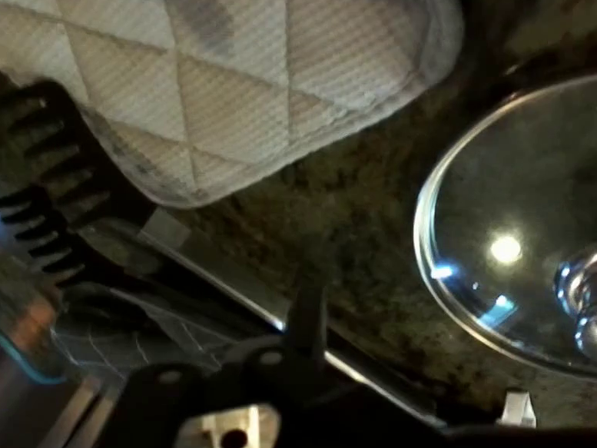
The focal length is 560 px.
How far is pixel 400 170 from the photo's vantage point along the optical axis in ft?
0.86

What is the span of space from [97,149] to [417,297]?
0.649ft

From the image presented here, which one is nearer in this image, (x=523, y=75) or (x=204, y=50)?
(x=523, y=75)

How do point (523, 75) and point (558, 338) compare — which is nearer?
point (523, 75)

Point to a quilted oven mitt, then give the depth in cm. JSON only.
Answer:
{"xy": [217, 74], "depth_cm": 25.9}

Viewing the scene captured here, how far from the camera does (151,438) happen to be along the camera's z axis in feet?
0.31

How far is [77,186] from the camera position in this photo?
1.111ft

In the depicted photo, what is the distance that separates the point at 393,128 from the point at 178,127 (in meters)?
0.11

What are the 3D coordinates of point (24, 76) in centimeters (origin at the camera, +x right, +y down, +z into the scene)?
(-14.1, -7.6, 31.6)

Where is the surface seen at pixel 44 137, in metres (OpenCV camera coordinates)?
(-0.134, -0.046, 0.323)

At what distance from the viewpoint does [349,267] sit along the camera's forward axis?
0.32 metres

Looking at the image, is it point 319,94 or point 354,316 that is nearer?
point 319,94

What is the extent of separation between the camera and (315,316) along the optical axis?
13.5cm

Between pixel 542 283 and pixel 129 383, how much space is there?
227mm

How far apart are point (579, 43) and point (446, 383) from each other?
249 mm

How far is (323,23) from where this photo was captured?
0.716 ft

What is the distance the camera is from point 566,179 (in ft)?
0.76

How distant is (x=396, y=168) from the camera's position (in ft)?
0.86
